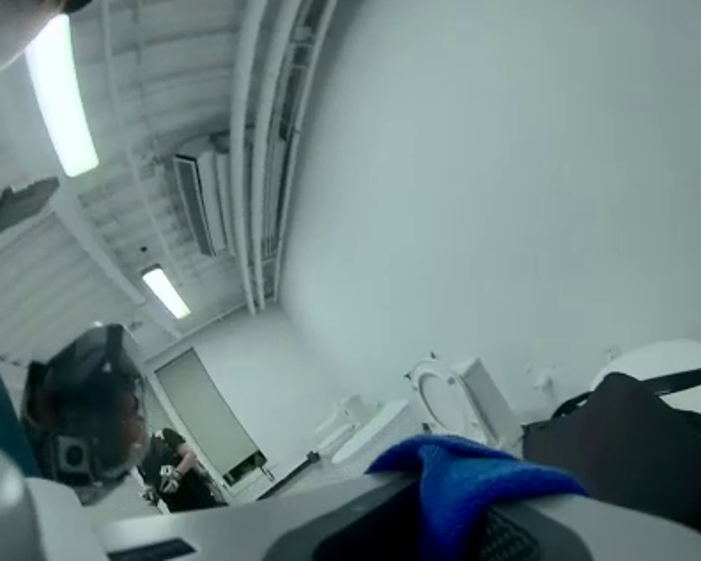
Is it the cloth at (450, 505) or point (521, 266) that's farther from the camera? Point (521, 266).
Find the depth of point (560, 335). ~833 mm.
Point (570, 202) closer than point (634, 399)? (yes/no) No.
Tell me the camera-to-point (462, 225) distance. ~1114 mm.
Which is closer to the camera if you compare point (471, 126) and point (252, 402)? Point (471, 126).
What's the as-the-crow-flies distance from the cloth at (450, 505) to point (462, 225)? ~1189 mm.
